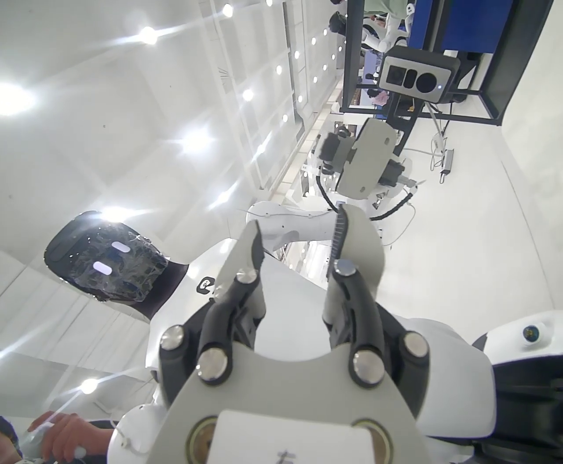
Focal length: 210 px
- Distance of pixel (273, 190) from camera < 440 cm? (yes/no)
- no
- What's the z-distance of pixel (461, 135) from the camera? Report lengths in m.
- 2.146 m
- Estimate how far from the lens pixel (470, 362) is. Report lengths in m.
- 0.334 m
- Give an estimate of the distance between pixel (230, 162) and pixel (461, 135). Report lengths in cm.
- 415.2 cm
